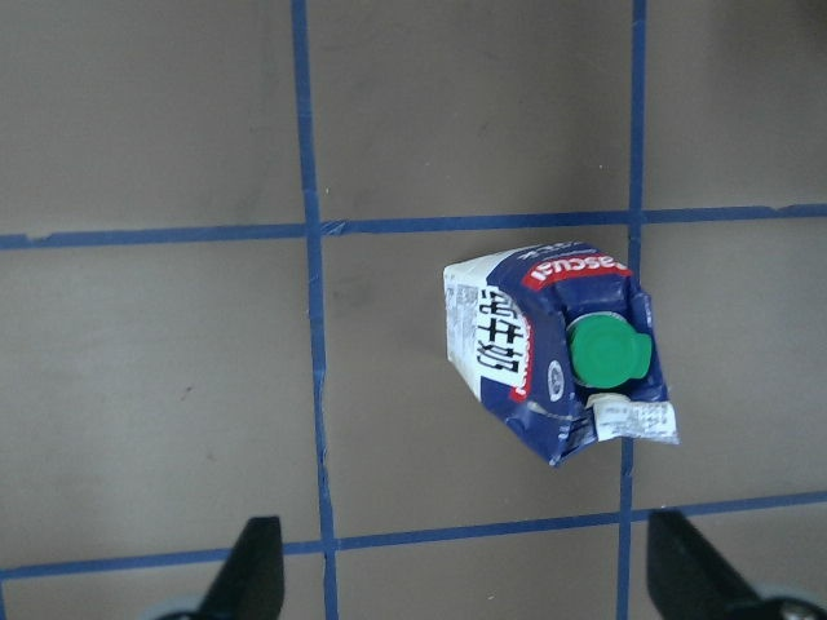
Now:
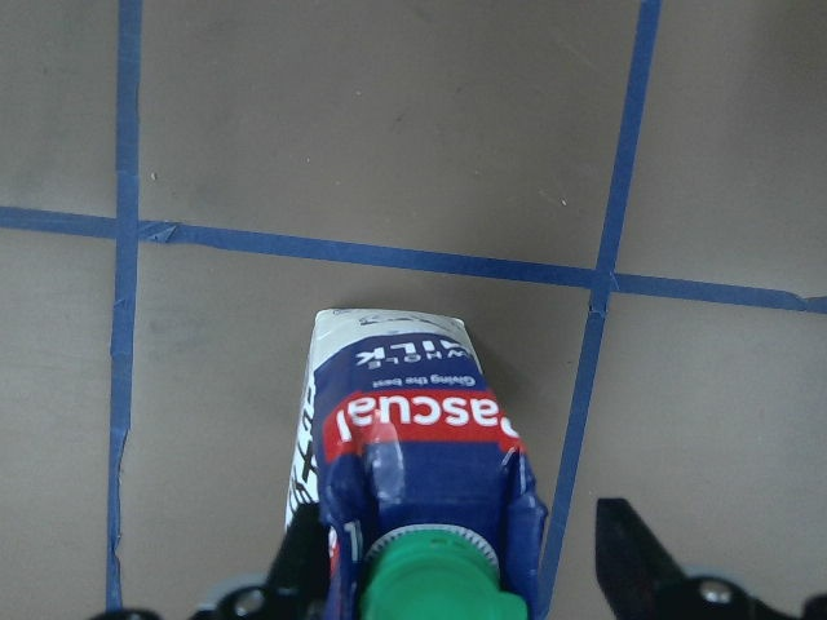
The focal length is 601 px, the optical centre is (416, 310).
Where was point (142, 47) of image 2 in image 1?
[312, 106]
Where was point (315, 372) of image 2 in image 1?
[488, 276]
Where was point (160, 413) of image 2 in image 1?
[346, 355]
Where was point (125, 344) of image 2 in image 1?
[318, 309]
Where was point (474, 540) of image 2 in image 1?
[617, 317]
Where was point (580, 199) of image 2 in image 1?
[611, 163]
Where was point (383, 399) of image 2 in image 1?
[554, 262]
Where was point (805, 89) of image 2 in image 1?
[751, 66]
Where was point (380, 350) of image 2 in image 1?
[532, 252]
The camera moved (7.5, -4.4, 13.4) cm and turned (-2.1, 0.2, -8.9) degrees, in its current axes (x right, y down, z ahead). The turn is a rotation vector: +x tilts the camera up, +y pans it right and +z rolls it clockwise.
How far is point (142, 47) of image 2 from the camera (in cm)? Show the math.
Match in image 1: (312, 106)
Lens distortion: small
Without the rotation = (312, 106) rotated by (2.1, -0.2, 8.9) degrees = (343, 67)
Disparity in x = 343 − 142 = 201 px
Pixels from centre = 343 − 416 = -73 px
Depth = (focal length × move right − pixels from centre × move ahead) ÷ disparity = (601 × 7.5 − (-73) × 13.4) ÷ 201 = (4507.5 − (-978.2)) ÷ 201 = 5485.7 ÷ 201 = 27.3 cm
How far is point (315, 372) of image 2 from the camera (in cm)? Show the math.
Match in image 1: (488, 276)
Lens distortion: small
Without the rotation = (488, 276) rotated by (2.1, -0.2, 8.9) degrees = (492, 265)
Disparity in x = 492 − 315 = 177 px
Pixels from centre = 492 − 416 = 76 px
Depth = (focal length × move right − pixels from centre × move ahead) ÷ disparity = (601 × 7.5 − 76 × 13.4) ÷ 177 = (4507.5 − 1018.4) ÷ 177 = 3489.1 ÷ 177 = 19.7 cm
